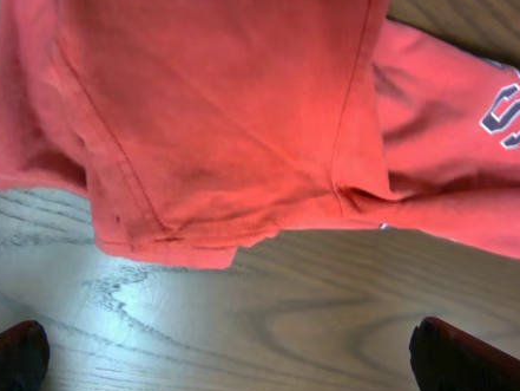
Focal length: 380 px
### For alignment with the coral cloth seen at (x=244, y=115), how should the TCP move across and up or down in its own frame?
0.8 centimeters right; 2.7 centimeters up.

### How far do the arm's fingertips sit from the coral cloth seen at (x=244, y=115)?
12.8 centimeters.

